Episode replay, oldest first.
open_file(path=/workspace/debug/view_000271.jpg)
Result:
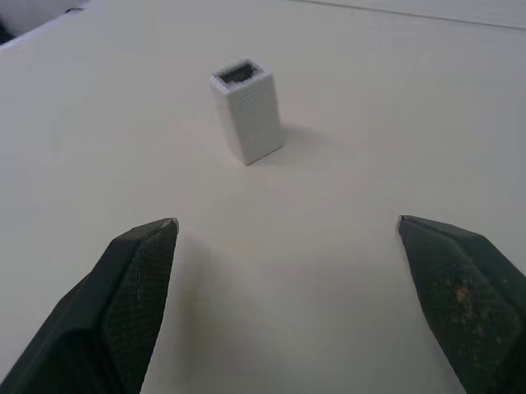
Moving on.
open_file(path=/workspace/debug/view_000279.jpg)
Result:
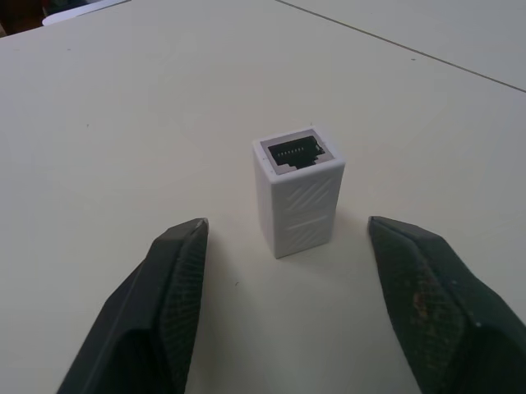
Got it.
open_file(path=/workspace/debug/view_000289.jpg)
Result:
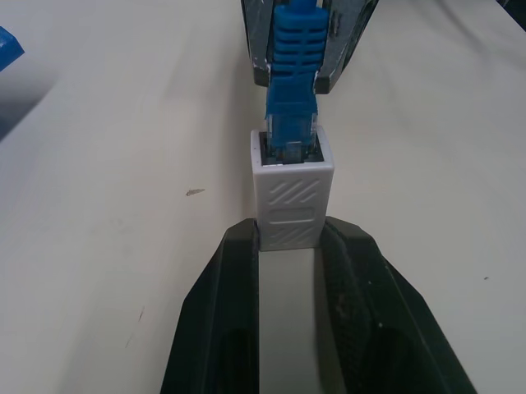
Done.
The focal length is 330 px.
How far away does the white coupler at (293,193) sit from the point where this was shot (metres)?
0.085 m
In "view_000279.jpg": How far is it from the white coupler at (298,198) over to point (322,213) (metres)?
0.010 m
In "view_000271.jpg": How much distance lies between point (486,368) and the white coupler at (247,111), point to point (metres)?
0.097 m
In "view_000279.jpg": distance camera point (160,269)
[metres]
0.067 m
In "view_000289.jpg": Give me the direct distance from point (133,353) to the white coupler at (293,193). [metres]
0.059 m
